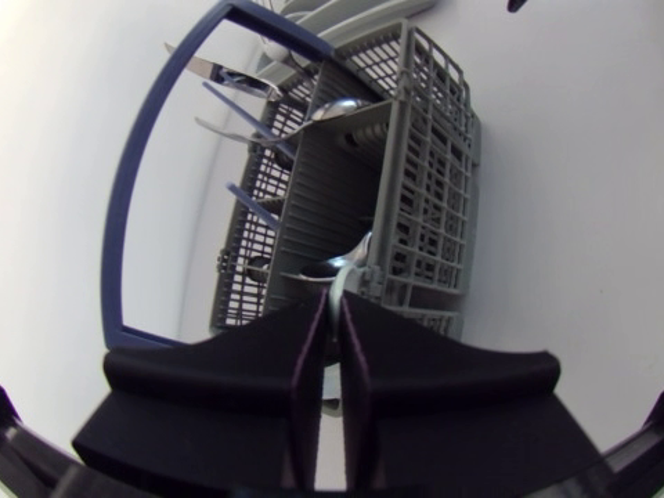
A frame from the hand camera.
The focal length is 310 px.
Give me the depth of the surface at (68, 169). 17.7 in
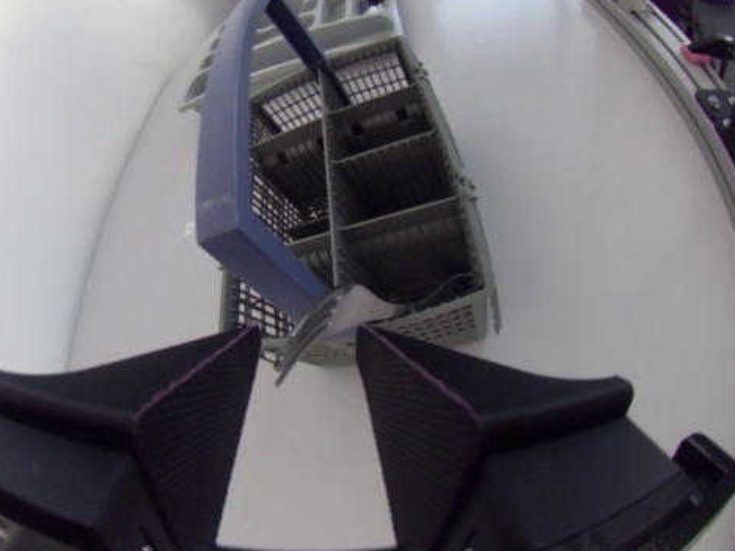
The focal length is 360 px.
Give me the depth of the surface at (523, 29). 13.8 in
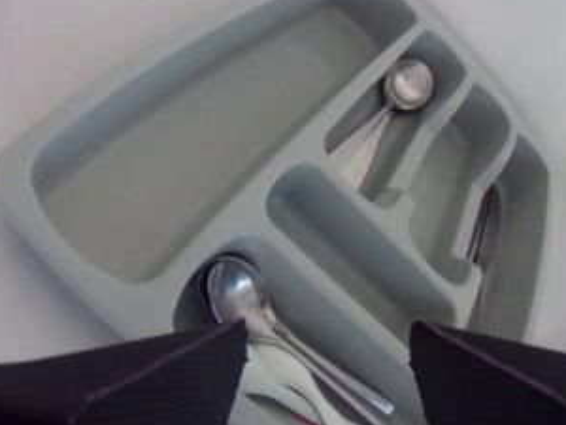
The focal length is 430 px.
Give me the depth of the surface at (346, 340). 7.8 in
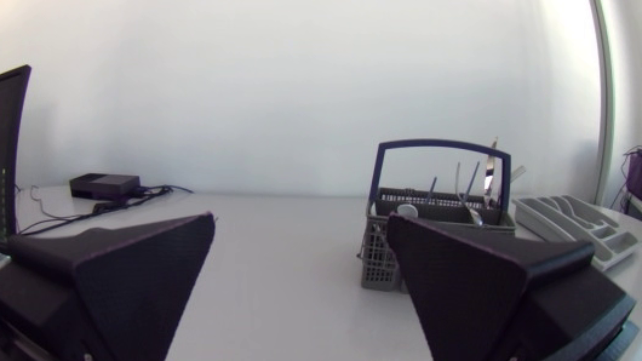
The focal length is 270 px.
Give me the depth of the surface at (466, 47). 29.0 in
